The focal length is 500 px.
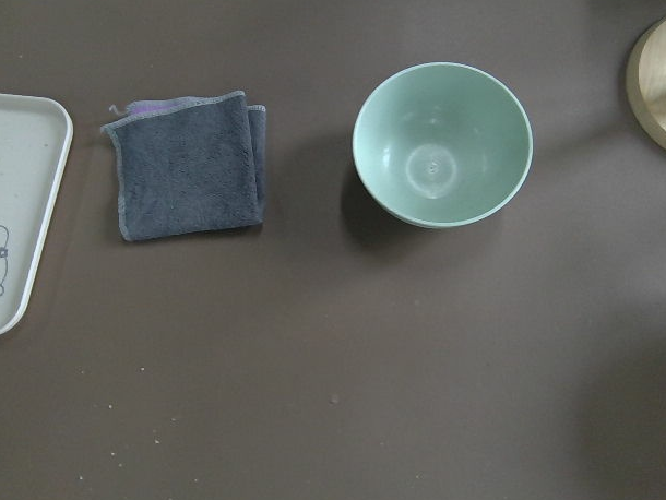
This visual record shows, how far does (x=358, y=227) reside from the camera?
16.93 inches

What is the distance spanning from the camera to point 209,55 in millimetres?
476

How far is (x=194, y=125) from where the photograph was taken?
450 mm

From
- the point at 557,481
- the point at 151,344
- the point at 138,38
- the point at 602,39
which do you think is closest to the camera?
the point at 557,481

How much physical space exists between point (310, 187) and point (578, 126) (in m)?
0.237

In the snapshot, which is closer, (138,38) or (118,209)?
(118,209)

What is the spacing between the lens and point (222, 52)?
1.562ft

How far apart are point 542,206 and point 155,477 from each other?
38.3 centimetres

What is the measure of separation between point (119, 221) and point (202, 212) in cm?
7.2

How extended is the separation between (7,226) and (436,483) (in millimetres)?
425

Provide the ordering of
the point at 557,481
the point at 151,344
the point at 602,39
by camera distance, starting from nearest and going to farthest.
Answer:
1. the point at 557,481
2. the point at 151,344
3. the point at 602,39

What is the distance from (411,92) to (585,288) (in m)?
0.212

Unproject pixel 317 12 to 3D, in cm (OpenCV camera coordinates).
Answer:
(-1.5, -22.6, 47.9)

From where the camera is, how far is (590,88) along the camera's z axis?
1.461 ft

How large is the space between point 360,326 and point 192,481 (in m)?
0.179

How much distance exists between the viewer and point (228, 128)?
0.447 meters

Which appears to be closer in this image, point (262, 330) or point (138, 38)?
point (262, 330)

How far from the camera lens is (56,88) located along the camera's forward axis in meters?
0.479

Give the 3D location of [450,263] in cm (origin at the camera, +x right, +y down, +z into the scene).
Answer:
(9.7, 1.1, 41.9)

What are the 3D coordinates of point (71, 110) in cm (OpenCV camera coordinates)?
(-24.6, -13.1, 47.2)

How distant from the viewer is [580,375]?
0.393 m

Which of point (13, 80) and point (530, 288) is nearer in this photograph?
point (530, 288)

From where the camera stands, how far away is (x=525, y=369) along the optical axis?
1.302 feet
